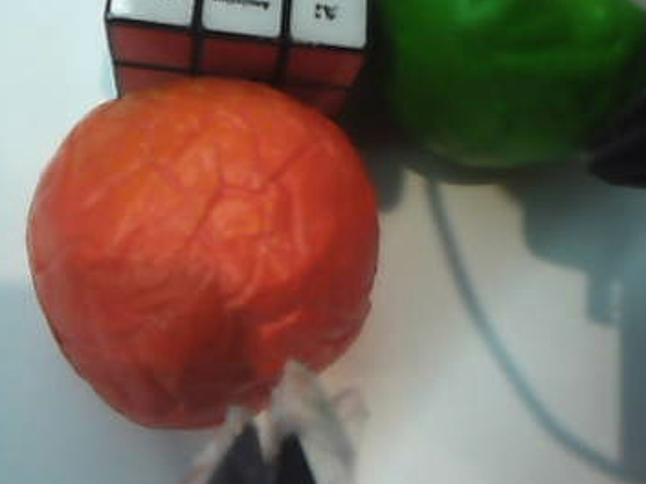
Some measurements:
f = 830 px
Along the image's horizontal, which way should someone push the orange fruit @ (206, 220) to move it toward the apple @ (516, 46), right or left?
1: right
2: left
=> 1
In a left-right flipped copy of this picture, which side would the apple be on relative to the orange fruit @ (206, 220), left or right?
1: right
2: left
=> 2
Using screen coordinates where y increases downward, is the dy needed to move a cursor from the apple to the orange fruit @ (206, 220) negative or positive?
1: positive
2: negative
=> 1
